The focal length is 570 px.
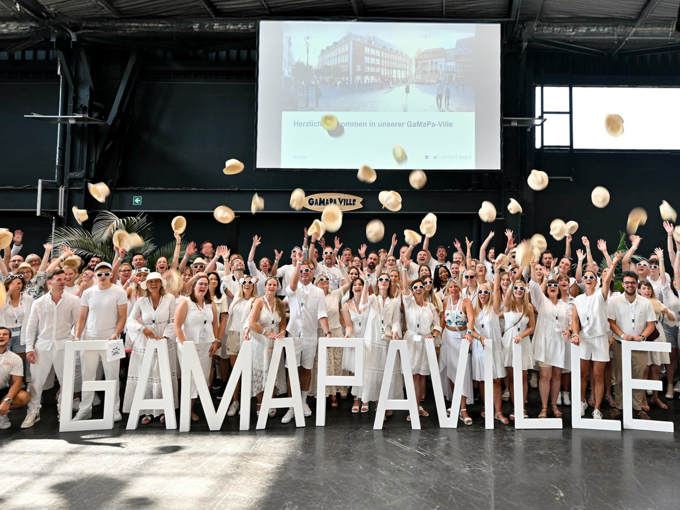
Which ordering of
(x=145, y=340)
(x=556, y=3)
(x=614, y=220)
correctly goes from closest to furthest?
(x=145, y=340), (x=556, y=3), (x=614, y=220)

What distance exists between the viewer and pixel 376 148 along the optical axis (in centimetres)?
1071

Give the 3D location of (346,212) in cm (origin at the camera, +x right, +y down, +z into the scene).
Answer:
(18, -90, 1198)

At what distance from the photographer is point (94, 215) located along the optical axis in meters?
12.5

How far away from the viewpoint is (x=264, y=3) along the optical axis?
35.7 ft

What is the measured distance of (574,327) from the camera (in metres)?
5.66

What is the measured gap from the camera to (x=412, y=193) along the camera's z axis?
37.6 ft

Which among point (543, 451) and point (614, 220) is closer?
point (543, 451)

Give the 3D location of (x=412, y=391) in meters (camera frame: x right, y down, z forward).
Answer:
(0.73, 1.35, 5.51)

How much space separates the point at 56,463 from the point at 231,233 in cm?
788

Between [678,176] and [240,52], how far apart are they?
990 cm

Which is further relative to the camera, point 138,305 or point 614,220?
point 614,220

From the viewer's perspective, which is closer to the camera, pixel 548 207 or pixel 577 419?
pixel 577 419

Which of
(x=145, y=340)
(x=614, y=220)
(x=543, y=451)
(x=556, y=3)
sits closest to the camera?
(x=543, y=451)

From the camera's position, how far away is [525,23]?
1049cm

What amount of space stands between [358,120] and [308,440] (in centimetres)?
693

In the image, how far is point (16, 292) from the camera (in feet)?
22.7

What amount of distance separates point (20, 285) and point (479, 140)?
7499 mm

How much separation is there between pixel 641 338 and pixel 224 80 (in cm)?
1015

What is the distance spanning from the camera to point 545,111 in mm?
11768

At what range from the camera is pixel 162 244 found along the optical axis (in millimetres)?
12643

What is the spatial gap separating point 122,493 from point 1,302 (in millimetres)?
3310

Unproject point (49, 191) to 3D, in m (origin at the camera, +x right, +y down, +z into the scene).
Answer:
(-5.76, -1.29, 12.37)
